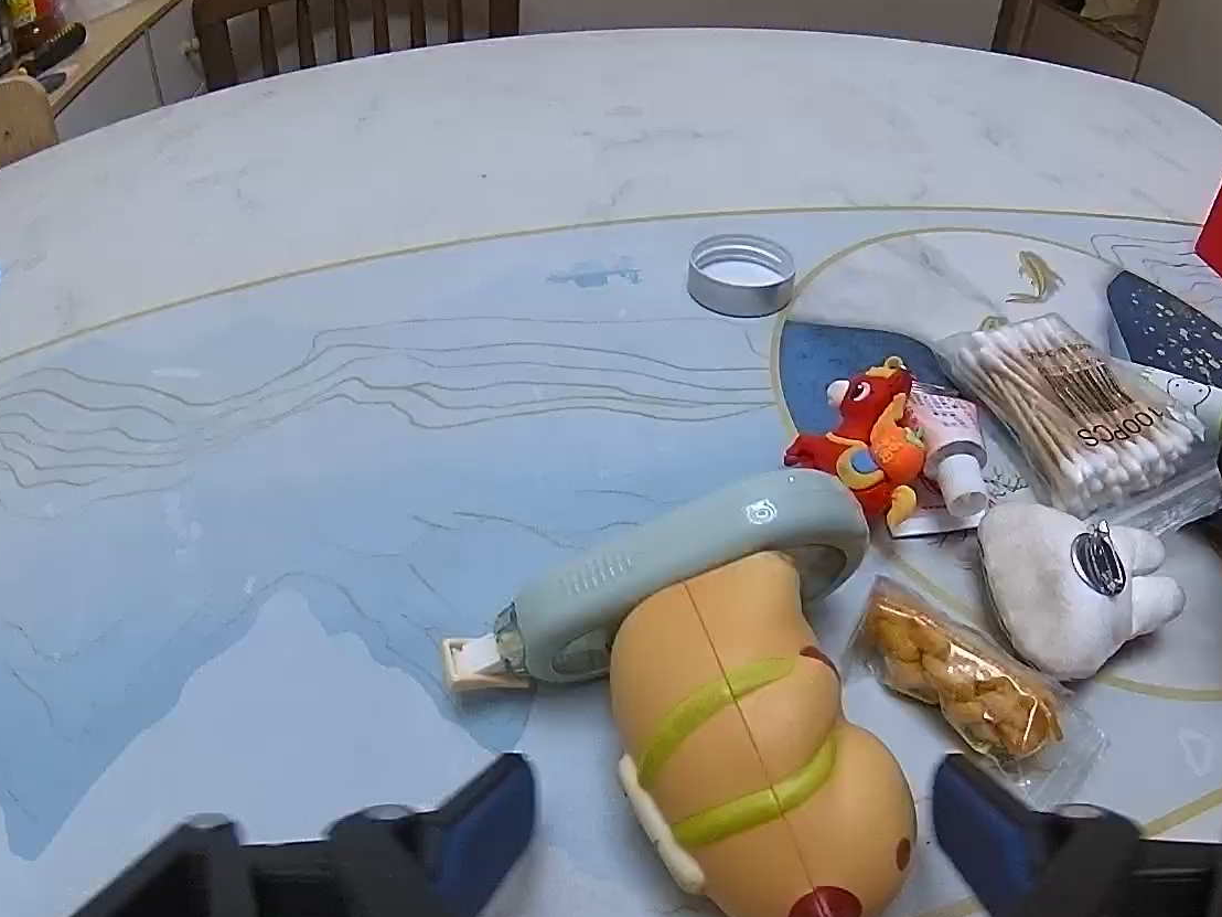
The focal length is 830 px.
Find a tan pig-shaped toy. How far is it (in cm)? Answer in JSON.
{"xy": [760, 753], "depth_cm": 14.1}
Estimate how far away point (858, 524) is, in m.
0.181
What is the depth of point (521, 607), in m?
0.172
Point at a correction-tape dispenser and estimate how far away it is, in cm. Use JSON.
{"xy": [633, 587], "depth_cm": 16.5}
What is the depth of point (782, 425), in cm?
25.9
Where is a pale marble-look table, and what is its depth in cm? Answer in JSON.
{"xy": [324, 168], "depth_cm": 35.9}
